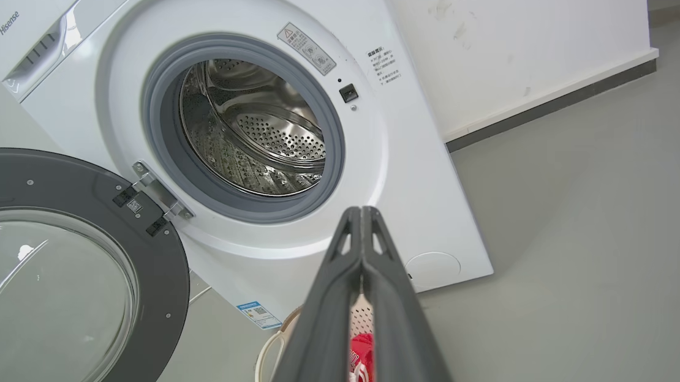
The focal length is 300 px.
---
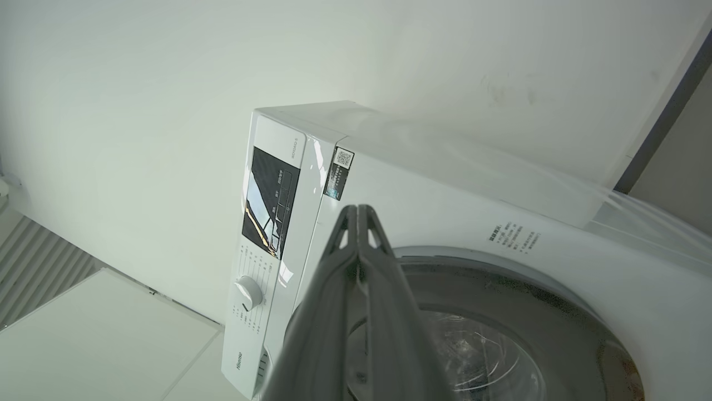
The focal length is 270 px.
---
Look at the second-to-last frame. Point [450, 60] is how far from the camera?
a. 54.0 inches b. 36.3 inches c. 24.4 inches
b
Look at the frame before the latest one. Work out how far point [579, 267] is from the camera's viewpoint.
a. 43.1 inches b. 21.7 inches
b
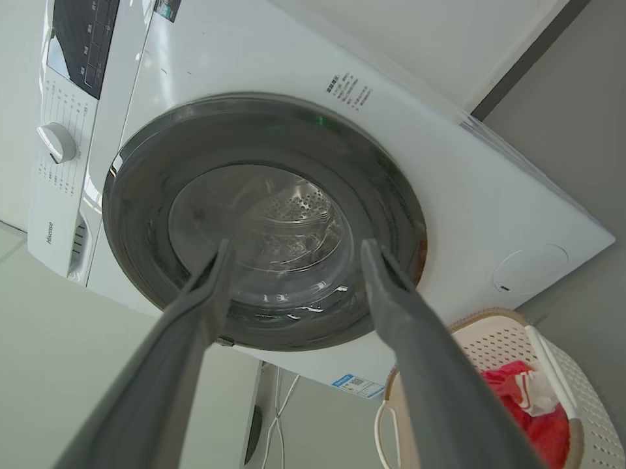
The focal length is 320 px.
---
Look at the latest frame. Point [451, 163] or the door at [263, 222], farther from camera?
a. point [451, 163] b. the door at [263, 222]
b
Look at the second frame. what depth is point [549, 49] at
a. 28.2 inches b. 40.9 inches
a
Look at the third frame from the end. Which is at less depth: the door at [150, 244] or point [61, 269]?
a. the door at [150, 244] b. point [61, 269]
b
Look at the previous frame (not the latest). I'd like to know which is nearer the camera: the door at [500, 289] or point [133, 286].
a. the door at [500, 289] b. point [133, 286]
a
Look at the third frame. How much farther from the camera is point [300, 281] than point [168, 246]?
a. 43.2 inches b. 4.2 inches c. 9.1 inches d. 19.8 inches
b
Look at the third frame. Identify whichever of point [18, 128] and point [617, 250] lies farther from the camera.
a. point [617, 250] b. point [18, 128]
b
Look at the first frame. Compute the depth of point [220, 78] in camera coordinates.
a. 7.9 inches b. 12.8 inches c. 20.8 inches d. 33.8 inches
d
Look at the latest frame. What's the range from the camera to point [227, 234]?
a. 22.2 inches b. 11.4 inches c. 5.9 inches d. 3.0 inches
a
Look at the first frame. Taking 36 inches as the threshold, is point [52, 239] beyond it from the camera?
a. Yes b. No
b
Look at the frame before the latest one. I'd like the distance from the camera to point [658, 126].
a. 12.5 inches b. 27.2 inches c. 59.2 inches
b
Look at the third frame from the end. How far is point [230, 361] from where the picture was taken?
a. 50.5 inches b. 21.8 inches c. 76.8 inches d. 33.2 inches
d
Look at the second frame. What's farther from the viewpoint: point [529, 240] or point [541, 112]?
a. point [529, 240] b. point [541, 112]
b
